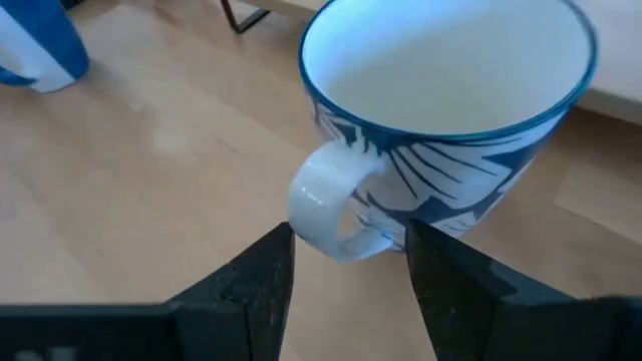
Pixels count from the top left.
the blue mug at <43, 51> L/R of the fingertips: left
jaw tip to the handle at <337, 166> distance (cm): 3
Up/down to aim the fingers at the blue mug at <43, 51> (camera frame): up
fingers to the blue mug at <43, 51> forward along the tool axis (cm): 19
